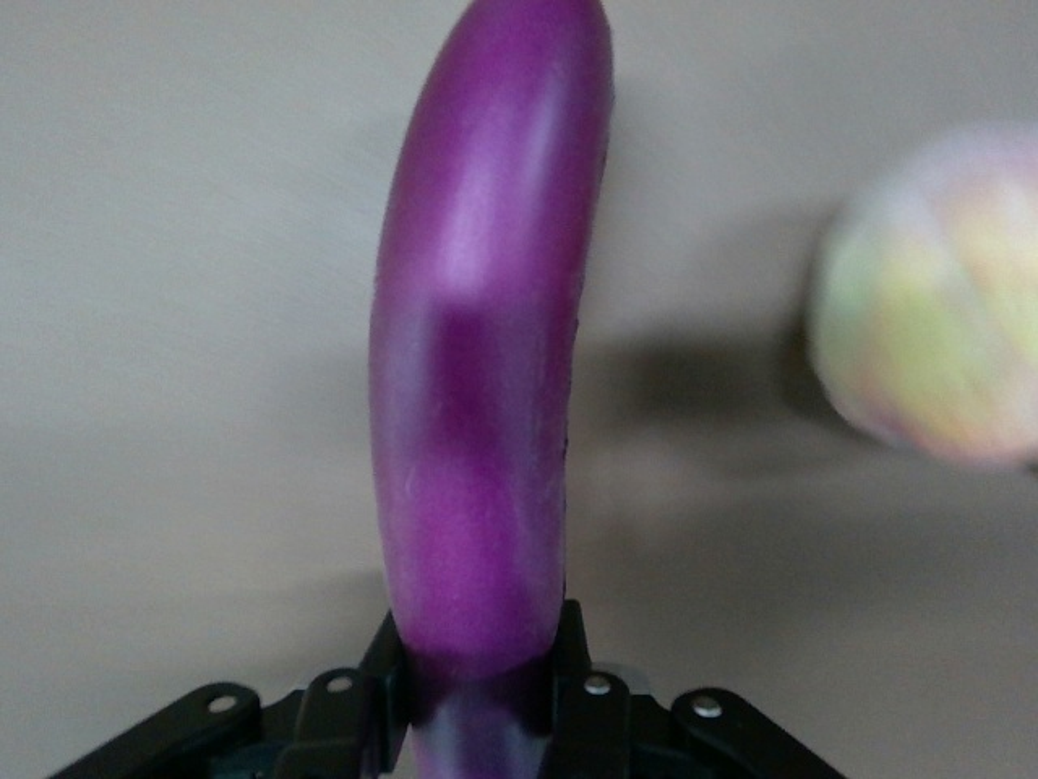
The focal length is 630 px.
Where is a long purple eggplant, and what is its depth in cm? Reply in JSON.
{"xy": [503, 158], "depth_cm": 9.2}
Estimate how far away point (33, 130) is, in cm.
17.3
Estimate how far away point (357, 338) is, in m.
0.180
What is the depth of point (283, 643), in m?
0.198
